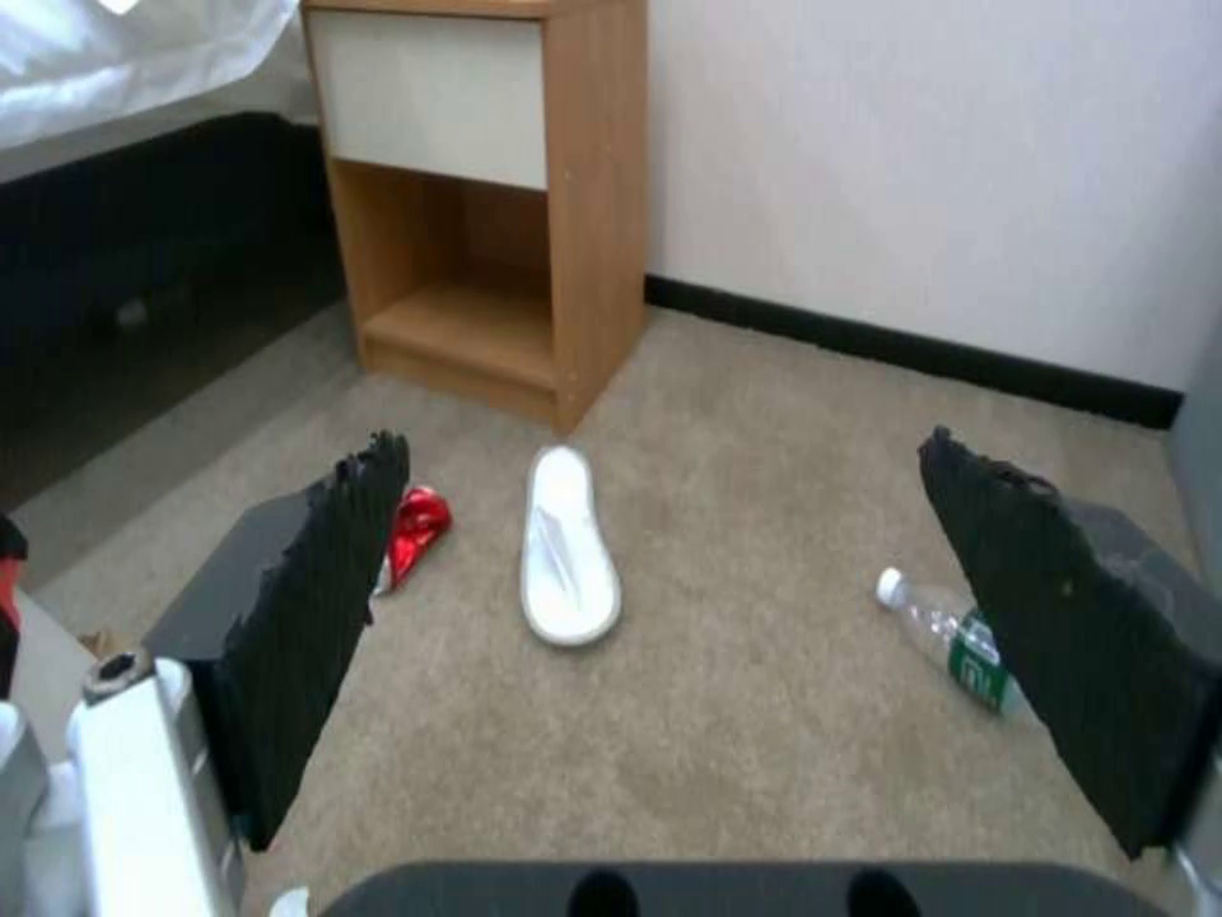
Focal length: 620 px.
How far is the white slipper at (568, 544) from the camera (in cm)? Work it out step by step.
True size: about 9.4 cm
Edges: (522, 556), (601, 537)
Apparent size = sqrt((601 - 522)^2 + (556 - 537)^2) = 81 px
Depth = focal length * true size / apparent size = 620 * 9.4 / 81 = 72.0 cm
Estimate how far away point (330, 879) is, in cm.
50.0
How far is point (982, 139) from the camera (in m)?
0.890
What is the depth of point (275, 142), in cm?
92.7
